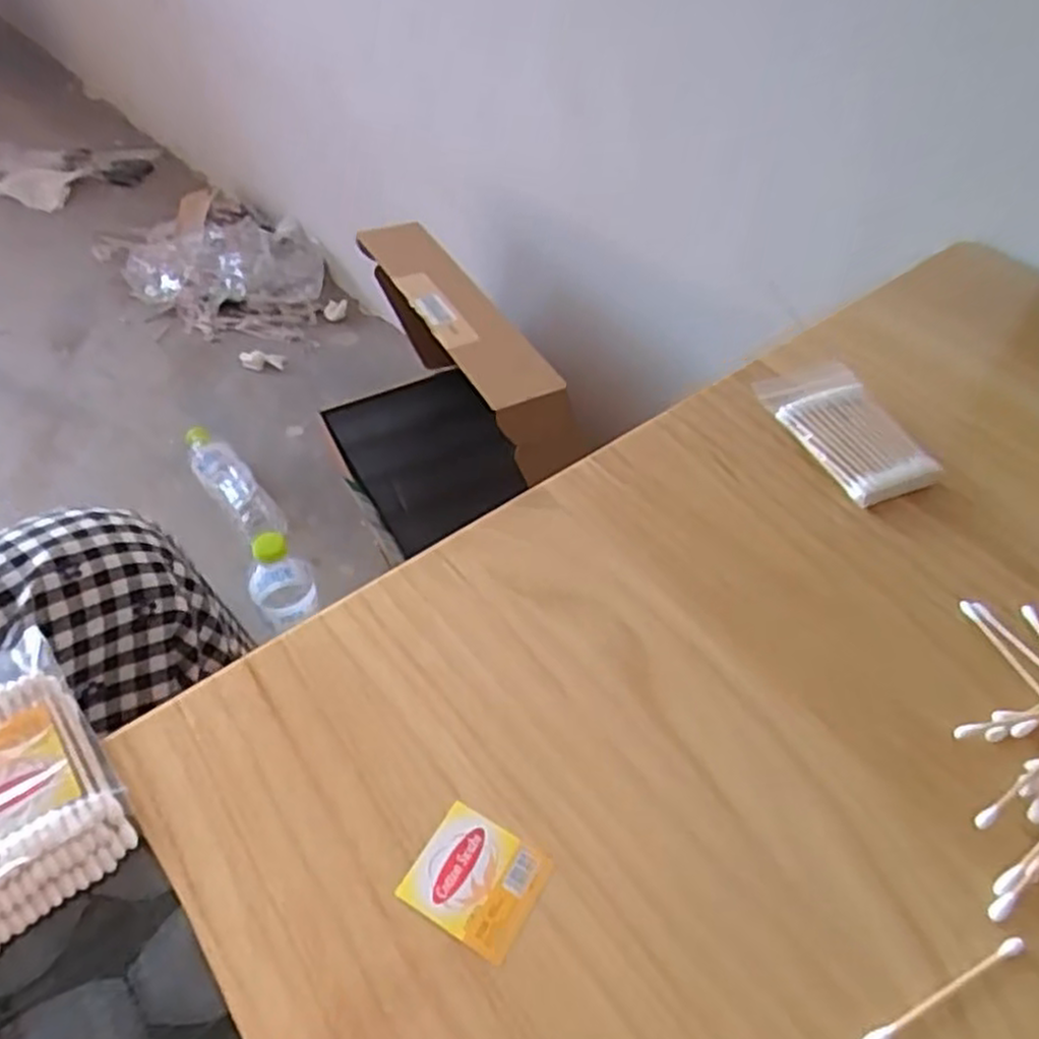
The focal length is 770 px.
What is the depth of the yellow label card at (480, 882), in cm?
27.2
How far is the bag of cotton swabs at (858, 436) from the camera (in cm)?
41.9
